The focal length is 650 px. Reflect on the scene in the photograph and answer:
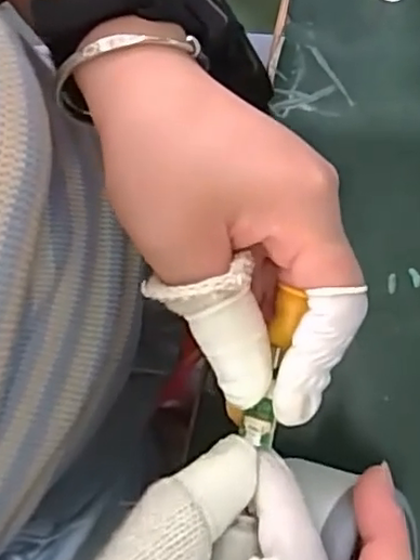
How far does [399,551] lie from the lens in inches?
9.04

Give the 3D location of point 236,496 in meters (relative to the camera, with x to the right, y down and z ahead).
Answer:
(0.010, 0.066, 0.230)

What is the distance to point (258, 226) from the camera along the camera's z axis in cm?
21.6

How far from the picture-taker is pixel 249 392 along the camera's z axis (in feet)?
0.772

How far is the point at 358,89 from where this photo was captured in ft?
1.015

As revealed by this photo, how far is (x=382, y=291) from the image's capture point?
0.314 m

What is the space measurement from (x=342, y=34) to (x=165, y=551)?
0.773 ft

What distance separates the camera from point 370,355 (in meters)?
0.315

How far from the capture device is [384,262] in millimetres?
312

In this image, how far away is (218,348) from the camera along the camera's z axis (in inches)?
9.18

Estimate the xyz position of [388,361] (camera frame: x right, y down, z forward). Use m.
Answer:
(0.085, 0.037, 0.314)

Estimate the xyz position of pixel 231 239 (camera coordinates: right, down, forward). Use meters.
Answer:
(0.008, -0.014, 0.224)

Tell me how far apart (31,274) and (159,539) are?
0.411 ft

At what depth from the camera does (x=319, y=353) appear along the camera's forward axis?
0.222m
